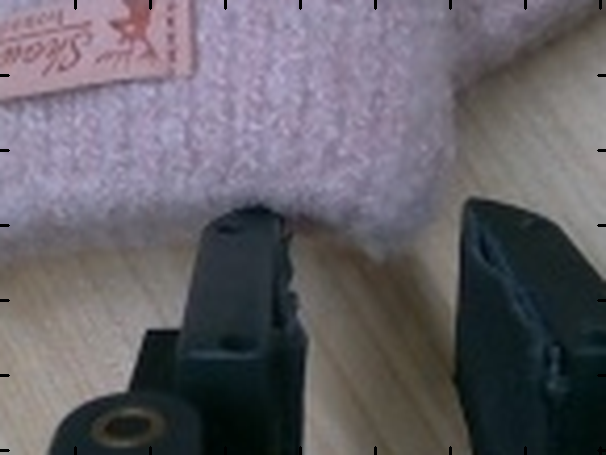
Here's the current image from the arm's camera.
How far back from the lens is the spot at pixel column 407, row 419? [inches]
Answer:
4.7 inches
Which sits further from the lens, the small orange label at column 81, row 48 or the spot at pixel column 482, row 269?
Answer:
the small orange label at column 81, row 48
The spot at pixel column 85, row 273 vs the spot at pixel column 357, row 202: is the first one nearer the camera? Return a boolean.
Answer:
false
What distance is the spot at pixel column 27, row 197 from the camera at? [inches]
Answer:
4.4 inches
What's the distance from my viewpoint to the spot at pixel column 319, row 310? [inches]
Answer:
4.9 inches
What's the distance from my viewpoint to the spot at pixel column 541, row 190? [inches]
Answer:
4.8 inches
